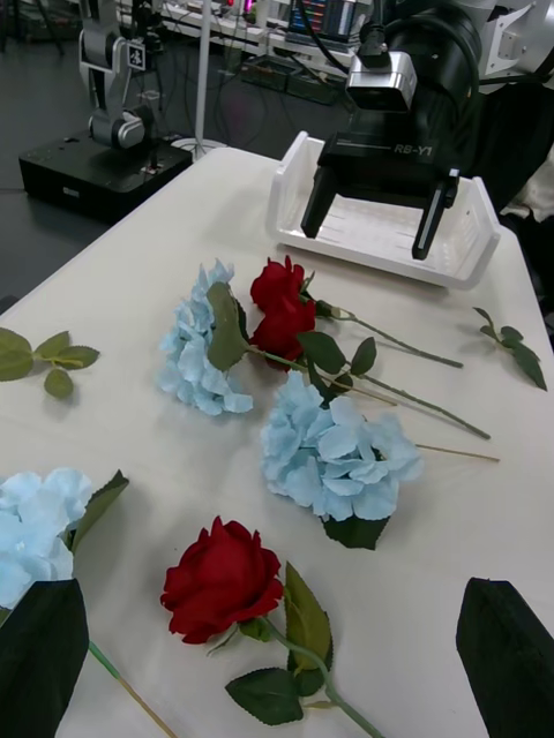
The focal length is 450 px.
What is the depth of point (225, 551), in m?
0.32
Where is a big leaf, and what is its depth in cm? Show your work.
Pixel: (266, 695)
Opposite edges: (240, 705), (294, 690)
Apparent size = √((294 - 240)² + (705 - 690)²) = 56 px
Actual size ≈ 3.8 cm
Distance = focal length × actual size / apparent size = 450 × 3.8 / 56 = 30.5 cm
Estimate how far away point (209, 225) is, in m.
0.79
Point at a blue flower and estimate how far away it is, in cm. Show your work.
Pixel: (339, 462)
Opposite edges: (266, 424), (398, 485)
Apparent size = √((398 - 266)² + (485 - 424)²) = 145 px
Actual size ≈ 12.9 cm
Distance = focal length × actual size / apparent size = 450 × 12.9 / 145 = 40.0 cm
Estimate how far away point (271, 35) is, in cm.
251.4
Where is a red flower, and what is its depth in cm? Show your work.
Pixel: (227, 574)
Opposite edges: (170, 621), (262, 549)
Apparent size = √((262 - 170)² + (621 - 549)²) = 117 px
Actual size ≈ 8.0 cm
Distance = focal length × actual size / apparent size = 450 × 8.0 / 117 = 30.8 cm
